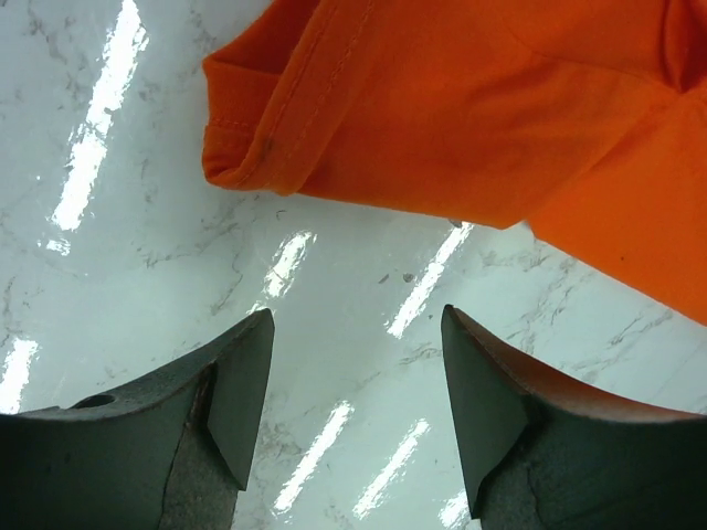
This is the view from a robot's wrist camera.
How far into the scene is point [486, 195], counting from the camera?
17.2 cm
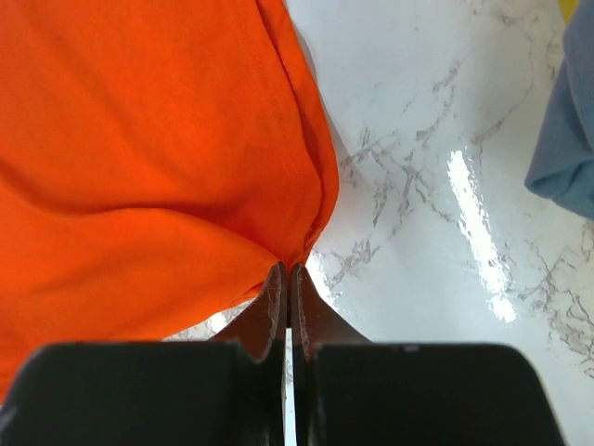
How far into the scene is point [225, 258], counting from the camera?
23.2 cm
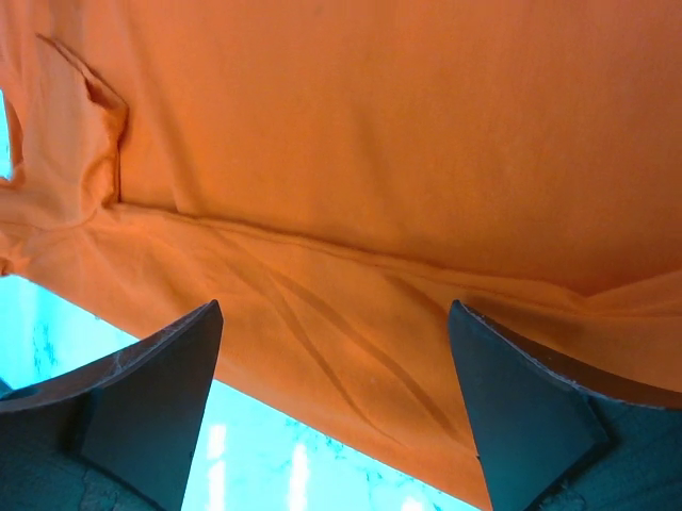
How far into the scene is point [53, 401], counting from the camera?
6.7 cm
